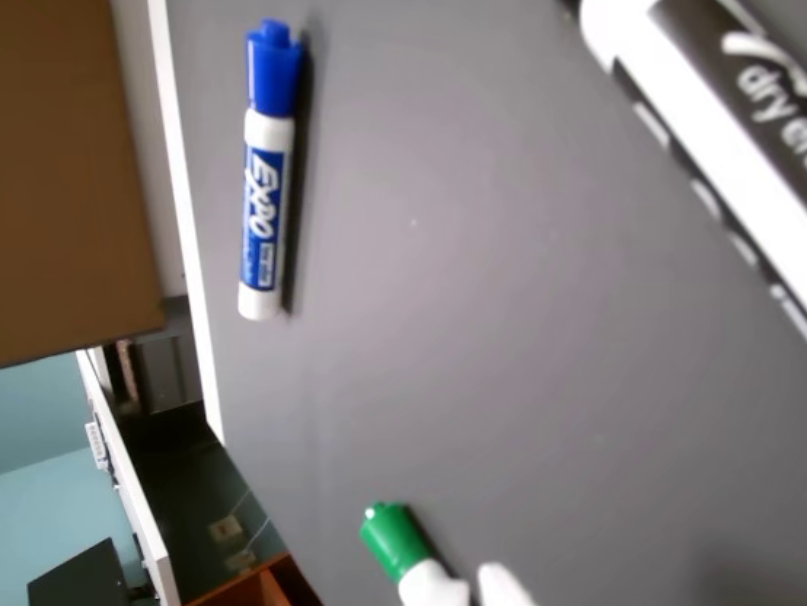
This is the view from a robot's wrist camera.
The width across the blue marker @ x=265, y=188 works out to 17 millimetres.
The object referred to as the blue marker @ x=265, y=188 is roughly 123 millimetres long.
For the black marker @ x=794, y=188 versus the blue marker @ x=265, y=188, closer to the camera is the black marker.
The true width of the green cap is 19 millimetres.
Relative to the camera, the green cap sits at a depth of 181 millimetres.
